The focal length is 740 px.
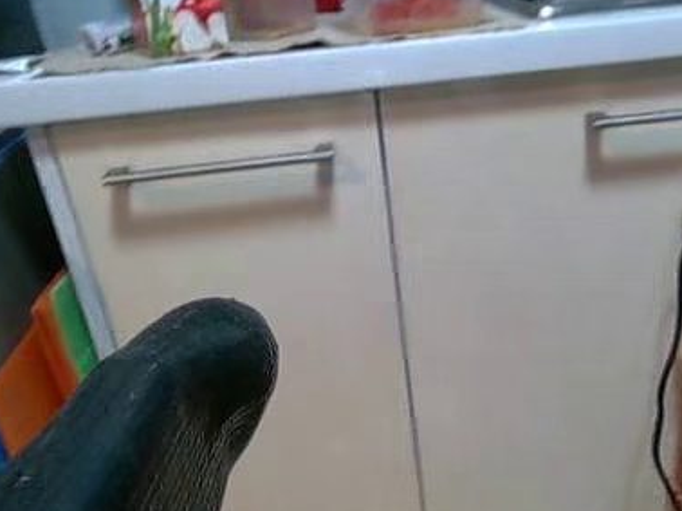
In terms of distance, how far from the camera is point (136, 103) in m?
0.638

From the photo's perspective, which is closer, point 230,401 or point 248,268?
point 230,401

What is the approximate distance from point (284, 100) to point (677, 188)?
373 mm

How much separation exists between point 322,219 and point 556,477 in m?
0.408

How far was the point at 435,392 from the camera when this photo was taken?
2.519ft

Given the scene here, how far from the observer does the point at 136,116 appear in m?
0.653

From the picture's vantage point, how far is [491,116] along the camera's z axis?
0.649 meters

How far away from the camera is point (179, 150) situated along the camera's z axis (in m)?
0.666

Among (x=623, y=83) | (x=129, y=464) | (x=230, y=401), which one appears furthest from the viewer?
(x=623, y=83)

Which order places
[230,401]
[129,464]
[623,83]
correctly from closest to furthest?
[129,464], [230,401], [623,83]

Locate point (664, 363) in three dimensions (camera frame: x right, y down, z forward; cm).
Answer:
(34.1, 11.5, 74.3)

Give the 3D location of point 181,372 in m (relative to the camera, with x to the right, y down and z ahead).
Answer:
(-0.017, 0.012, 0.080)

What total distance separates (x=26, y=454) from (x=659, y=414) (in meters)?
0.777

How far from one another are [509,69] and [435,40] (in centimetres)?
6.8

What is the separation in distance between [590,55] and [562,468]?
1.504 ft

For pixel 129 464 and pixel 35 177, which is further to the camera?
pixel 35 177

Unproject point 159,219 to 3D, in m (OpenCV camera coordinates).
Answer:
(-0.162, -0.031, 0.691)

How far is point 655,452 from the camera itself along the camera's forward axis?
75.1 centimetres

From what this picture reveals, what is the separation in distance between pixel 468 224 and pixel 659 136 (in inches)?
7.61

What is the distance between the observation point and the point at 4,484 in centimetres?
6.4

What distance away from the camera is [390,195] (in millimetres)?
680

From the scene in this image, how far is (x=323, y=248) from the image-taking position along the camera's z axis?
27.63 inches
